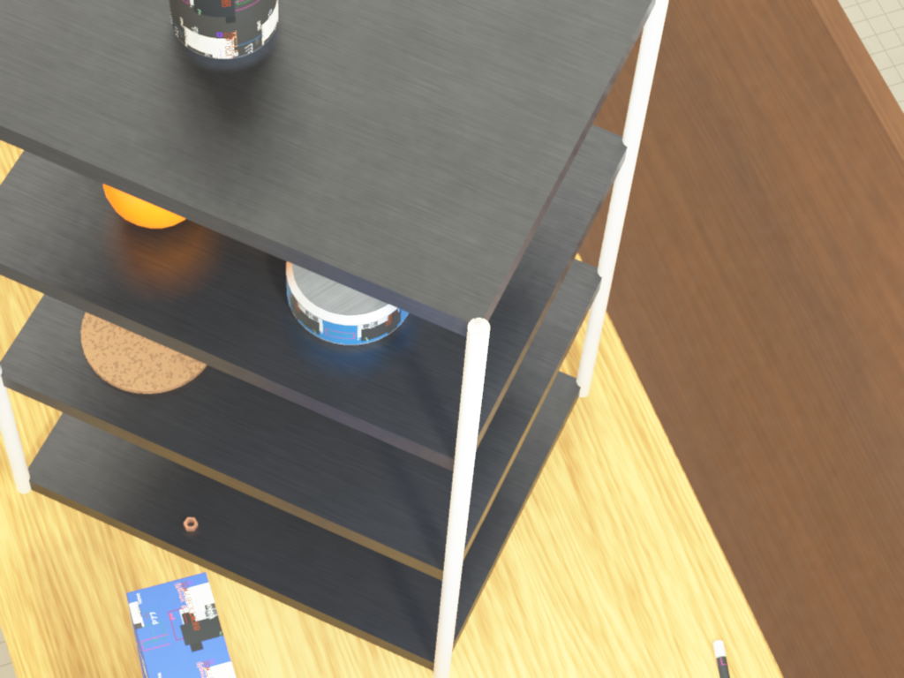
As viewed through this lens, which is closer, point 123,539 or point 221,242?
point 221,242

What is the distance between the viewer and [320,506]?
1.649m

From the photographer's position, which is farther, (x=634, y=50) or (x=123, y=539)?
(x=634, y=50)

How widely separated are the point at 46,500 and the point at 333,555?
240 mm

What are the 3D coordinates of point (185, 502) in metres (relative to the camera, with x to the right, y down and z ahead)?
(-0.214, 0.132, 1.840)

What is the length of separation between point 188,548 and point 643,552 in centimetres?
36.6

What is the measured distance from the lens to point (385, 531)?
5.385 ft

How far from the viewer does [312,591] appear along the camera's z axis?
1807mm

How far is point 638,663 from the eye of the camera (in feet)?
5.928

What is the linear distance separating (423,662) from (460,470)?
0.364 m

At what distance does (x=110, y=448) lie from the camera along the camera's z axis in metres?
1.861

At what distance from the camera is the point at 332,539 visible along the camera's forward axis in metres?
1.829

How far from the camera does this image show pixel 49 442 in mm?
1861

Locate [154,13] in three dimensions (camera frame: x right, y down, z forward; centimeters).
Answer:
(-18.5, -20.2, 142.0)

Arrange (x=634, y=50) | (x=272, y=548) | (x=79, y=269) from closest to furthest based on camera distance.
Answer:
1. (x=79, y=269)
2. (x=272, y=548)
3. (x=634, y=50)

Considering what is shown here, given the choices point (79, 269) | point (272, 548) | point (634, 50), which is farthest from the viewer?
point (634, 50)

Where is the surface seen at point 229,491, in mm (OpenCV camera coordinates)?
(-180, 123, 1847)

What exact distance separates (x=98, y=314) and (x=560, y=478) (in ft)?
1.634

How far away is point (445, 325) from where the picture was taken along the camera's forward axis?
1335mm

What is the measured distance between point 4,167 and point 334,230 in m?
0.743

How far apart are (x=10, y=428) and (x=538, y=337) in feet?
1.349

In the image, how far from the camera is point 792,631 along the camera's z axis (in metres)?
2.288
